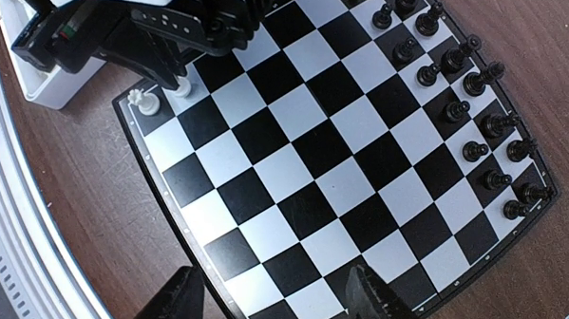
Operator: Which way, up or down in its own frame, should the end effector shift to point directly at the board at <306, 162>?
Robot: Down.
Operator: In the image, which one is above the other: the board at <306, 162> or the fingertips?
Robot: The board at <306, 162>.
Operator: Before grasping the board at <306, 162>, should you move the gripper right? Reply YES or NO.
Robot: YES.
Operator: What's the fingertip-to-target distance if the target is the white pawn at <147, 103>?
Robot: 18.4 centimeters.
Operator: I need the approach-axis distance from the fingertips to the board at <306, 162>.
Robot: 12.7 centimeters.
